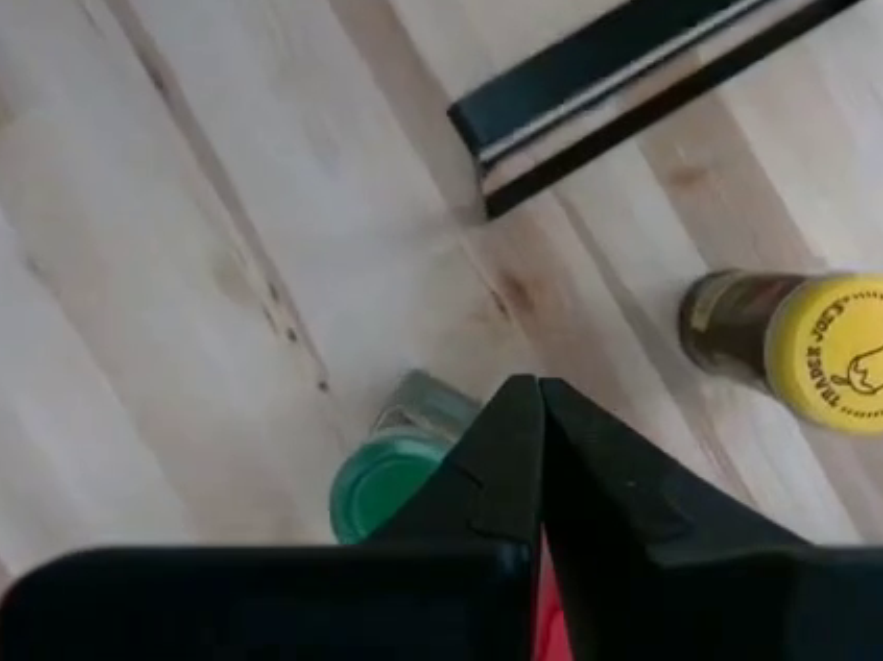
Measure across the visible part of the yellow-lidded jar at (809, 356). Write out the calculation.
Real size ≈ 4.3 cm
Opposite edges: (808, 421), (812, 279)
Size in pixels = √((812 - 808)² + (421 - 279)²) = 142 px
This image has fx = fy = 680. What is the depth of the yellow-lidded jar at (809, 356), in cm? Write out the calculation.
Distance = focal length · real size / size in pixels = 680 · 4.3 / 142 = 20.6 cm
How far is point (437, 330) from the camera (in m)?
0.308
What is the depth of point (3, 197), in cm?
30.6
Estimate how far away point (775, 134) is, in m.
0.303
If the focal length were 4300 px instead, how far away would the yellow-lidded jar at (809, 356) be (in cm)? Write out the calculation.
Distance = focal length · real size / size in pixels = 4300 · 4.3 / 142 = 130.2 cm
